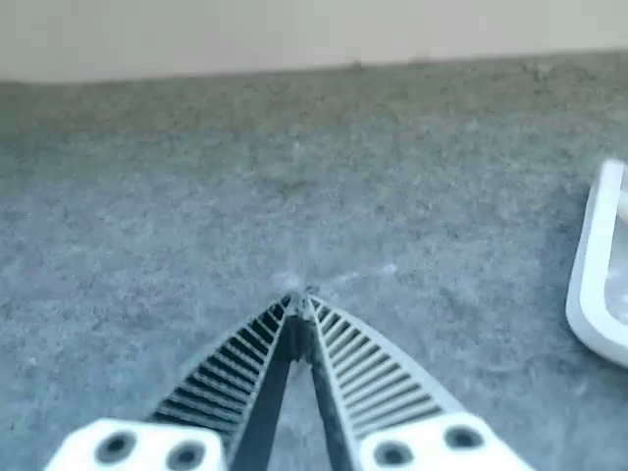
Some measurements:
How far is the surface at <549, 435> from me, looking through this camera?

7.4 inches

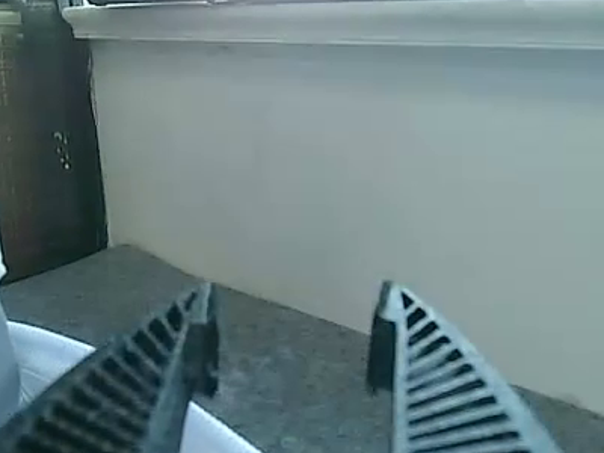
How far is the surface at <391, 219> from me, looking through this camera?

22.0 inches

